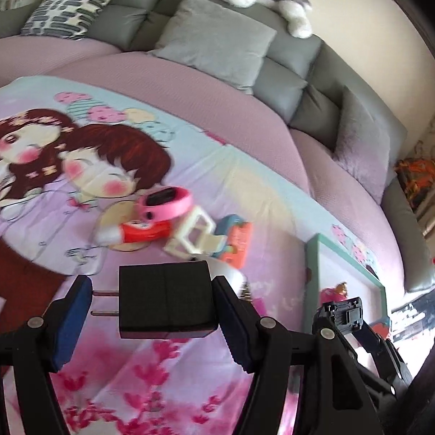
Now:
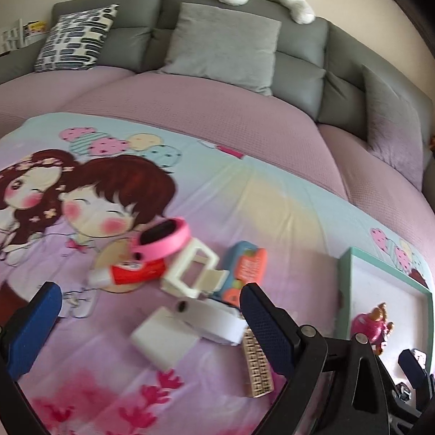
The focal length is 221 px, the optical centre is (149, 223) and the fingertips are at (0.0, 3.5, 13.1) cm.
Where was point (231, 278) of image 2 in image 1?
[226, 243]
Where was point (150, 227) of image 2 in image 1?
[152, 192]
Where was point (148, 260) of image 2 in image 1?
[157, 221]
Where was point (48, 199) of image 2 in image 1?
[47, 156]
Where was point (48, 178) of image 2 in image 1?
[46, 136]
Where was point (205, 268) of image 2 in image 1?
[204, 233]
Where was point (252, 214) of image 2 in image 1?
[237, 194]
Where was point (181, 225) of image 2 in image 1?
[185, 193]
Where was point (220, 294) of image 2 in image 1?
[218, 255]
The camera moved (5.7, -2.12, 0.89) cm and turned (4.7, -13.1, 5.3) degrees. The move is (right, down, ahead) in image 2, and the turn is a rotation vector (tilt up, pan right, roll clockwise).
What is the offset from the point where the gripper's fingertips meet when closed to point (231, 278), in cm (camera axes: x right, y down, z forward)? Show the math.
Same point in image 1: (226, 243)
Lens distortion: small
With the camera's turn undone = (226, 243) rotated by (-4.7, 13.1, -5.3) degrees = (293, 254)
Disparity in x = 293 − 231 = 62 px
Pixels from centre = 293 − 149 = 144 px
Depth = (focal length × move right − pixels from centre × move ahead) / disparity = (221 × 5.7 − 144 × 0.89) / 62 = (1259.7 − 128.16) / 62 = 1131.54 / 62 = 18.3 cm
Right of the camera ≈ 7.3 cm
Down from the camera ≈ 4.8 cm
From the fingertips = (right, down, depth) − fingertips = (7.3, 4.8, 18.3) − (0.0, 3.5, 13.1) = (7.3, 1.3, 5.2) cm
Between the fingers? no
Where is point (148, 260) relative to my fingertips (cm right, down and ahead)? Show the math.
Same point in image 1: (157, 221)
Lens distortion: small
With the camera's turn undone = (157, 221) rotated by (-4.7, 13.1, -5.3) degrees = (210, 236)
Disparity in x = 210 − 148 = 62 px
Pixels from centre = 210 − 149 = 61 px
Depth = (focal length × move right − pixels from centre × move ahead) / disparity = (221 × 5.7 − 61 × 0.89) / 62 = (1259.7 − 54.29) / 62 = 1205.41 / 62 = 19.4 cm
Right of the camera = (x − centre x) × depth / focal length = (148 − 149) × 19.4 / 221 = -0.1 cm
Down from the camera = (y − centre y) × depth / focal length = (260 − 223) × 19.4 / 221 = 3.2 cm
From the fingertips = (right, down, depth) − fingertips = (-0.1, 3.2, 19.4) − (0.0, 3.5, 13.1) = (-0.1, -0.3, 6.3) cm
Between the fingers? no
